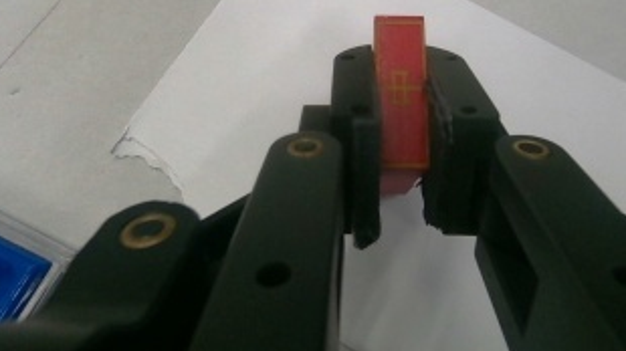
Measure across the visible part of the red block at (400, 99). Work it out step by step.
Physical size ~ 4.4 cm
Opposite edges: (398, 16), (404, 191)
Apparent size = sqrt((404 - 398)**2 + (191 - 16)**2) = 175 px
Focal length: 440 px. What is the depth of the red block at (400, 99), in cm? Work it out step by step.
Distance from the camera = focal length * physical size / apparent size = 440 * 4.4 / 175 = 11.1 cm
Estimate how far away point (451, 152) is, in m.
0.085
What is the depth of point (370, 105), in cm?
9.0
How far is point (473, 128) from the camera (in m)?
0.084
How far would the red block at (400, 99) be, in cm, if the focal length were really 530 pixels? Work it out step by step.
Distance from the camera = focal length * physical size / apparent size = 530 * 4.4 / 175 = 13.3 cm
